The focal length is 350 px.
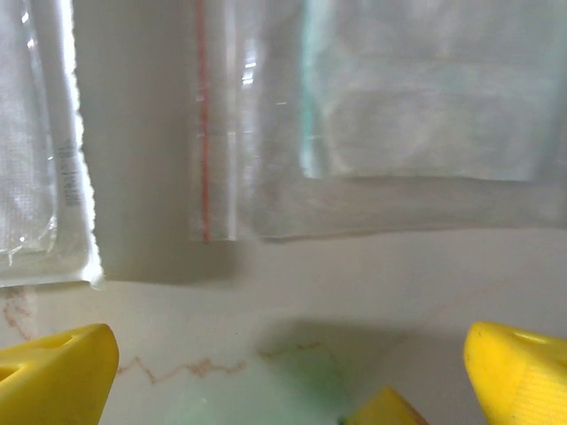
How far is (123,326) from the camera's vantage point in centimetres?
10.6

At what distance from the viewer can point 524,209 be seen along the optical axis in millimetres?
127

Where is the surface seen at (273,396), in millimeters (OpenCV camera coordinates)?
(-4, 65, 122)

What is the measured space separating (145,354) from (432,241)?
103 millimetres

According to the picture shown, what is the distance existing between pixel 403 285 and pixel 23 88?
0.126 m

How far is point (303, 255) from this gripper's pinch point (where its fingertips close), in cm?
2.9

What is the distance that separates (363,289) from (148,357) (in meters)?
0.074

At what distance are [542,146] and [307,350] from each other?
4.23 inches

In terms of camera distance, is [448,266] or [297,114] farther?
[448,266]

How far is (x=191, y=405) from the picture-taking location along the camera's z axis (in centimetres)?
11.6

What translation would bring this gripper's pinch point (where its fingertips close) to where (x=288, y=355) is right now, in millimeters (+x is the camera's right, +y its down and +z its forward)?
(0, 14, 26)

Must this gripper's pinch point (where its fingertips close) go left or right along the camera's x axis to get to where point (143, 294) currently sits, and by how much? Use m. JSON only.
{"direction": "left", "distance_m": 0.044}

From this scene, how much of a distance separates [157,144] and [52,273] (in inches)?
1.82

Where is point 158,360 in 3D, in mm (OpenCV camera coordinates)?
(-40, 48, 111)

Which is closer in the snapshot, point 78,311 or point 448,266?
point 78,311

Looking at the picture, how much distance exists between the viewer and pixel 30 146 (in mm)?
88

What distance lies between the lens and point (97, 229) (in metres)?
0.096

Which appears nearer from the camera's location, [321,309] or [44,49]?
[44,49]

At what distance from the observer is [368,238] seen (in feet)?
0.384

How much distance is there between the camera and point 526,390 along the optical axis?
0.071 meters

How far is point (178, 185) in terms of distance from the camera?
3.93 inches

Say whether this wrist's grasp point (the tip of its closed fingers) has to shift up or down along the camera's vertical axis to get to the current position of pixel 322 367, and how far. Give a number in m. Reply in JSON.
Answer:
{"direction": "down", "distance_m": 0.020}

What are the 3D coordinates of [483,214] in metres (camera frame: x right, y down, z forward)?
(0.071, 0.001, 0.124)

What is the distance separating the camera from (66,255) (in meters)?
0.096
